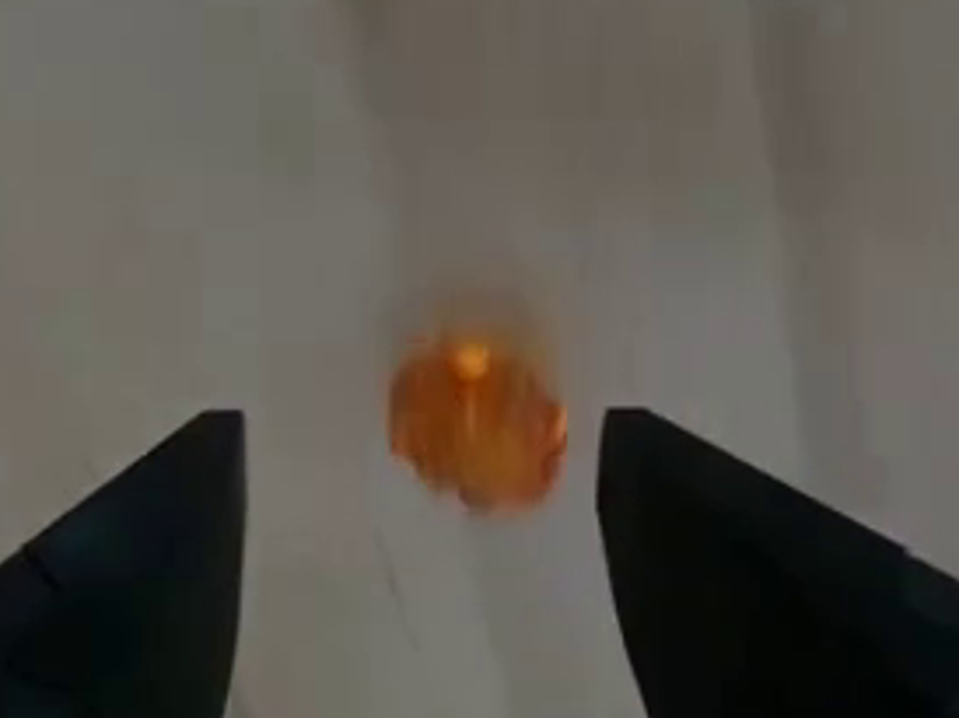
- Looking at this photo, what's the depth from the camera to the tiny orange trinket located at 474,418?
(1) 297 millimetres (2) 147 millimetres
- 2
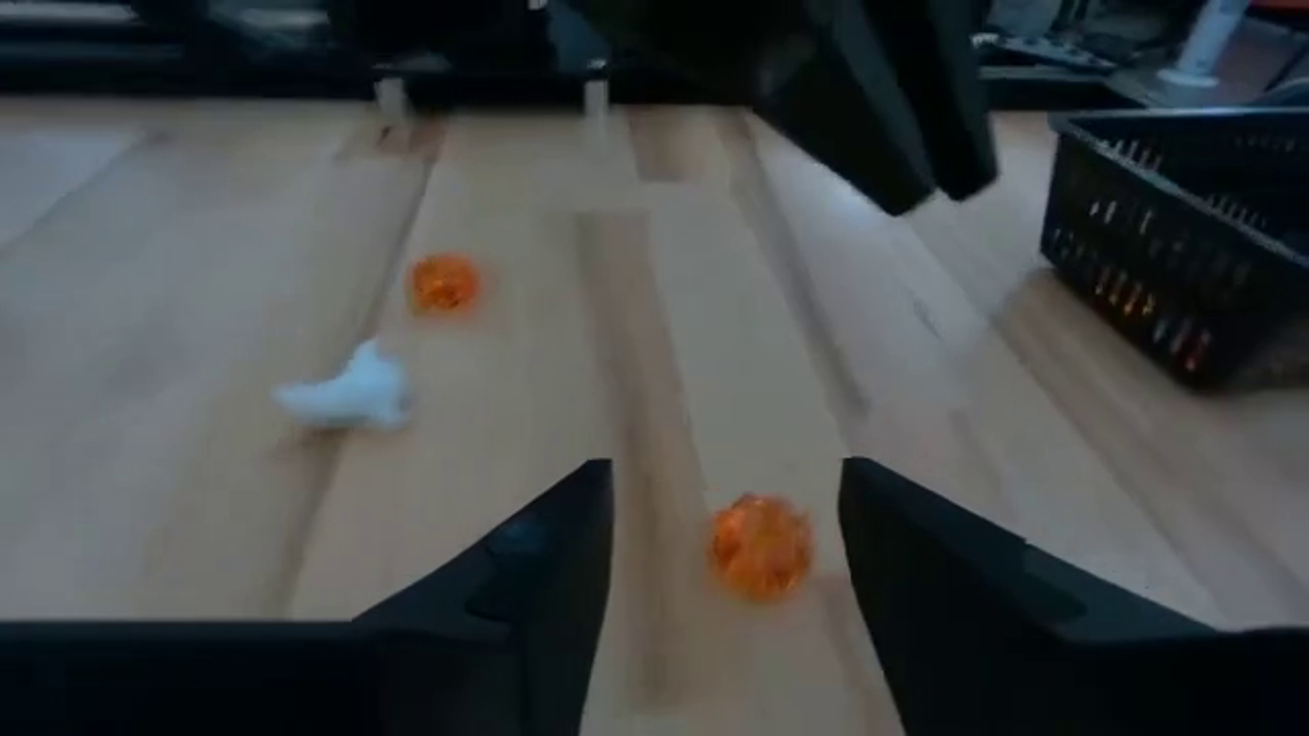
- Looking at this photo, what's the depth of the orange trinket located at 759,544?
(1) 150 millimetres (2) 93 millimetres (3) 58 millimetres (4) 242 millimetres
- 1
